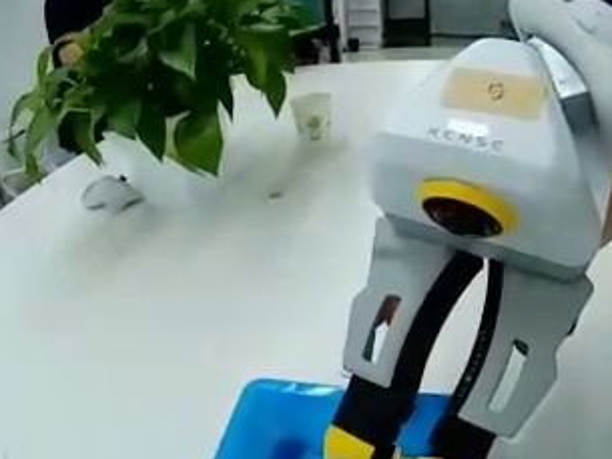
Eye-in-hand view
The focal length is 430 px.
### Locate the paper cup and estimate the distance from the camera (centimeters).
314,115, 67 centimetres

### is there a potted plant here
(Y/N)
Y

### What's the distance to pixel 301,89 from the camera position?
roughly 118 centimetres

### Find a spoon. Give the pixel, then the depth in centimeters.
I can't see the spoon here.

